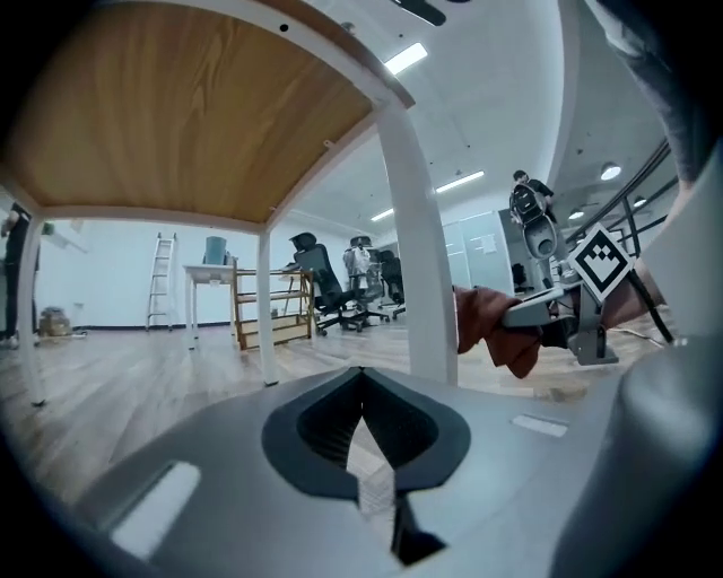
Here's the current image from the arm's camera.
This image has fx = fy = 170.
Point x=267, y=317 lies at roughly 67.7 centimetres from the camera.
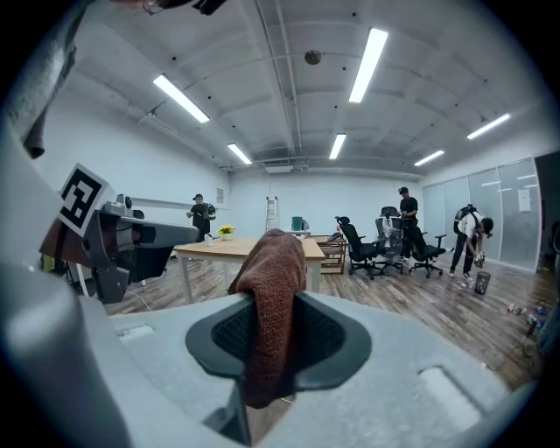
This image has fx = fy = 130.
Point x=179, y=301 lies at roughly 127.7 centimetres from the camera.
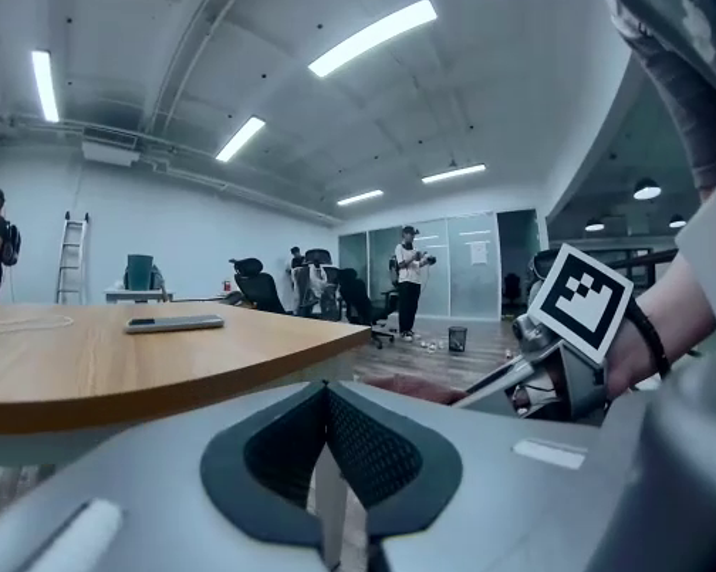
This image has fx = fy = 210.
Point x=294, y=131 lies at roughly 332.5 centimetres from the camera.
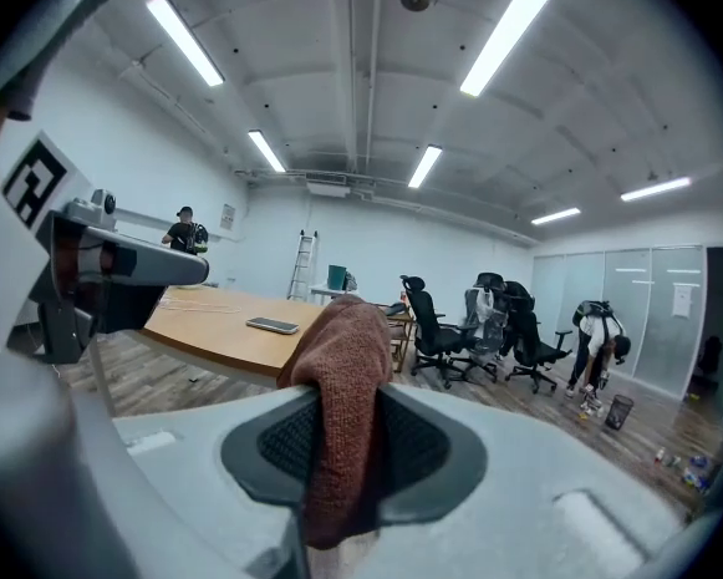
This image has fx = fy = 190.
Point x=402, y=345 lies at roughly 221.2 centimetres from the camera.
